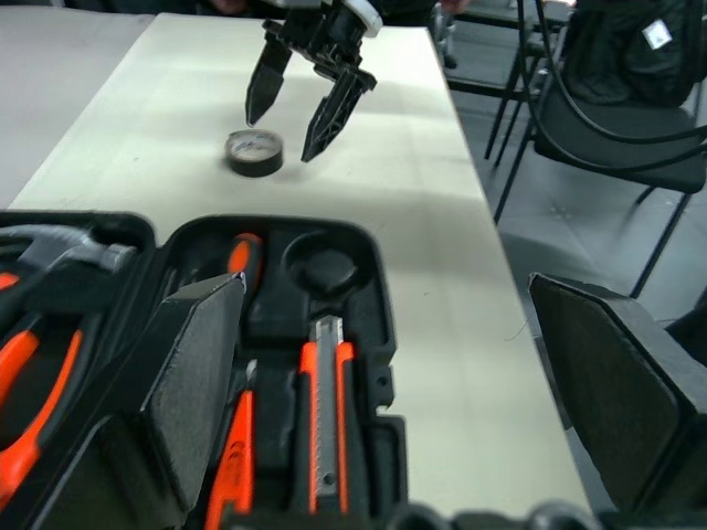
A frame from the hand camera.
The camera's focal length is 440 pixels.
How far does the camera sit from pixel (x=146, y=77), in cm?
~44.3 cm
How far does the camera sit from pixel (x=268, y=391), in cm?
~22.0 cm
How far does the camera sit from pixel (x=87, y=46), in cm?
~48.1 cm
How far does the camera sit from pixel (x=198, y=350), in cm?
~7.3 cm
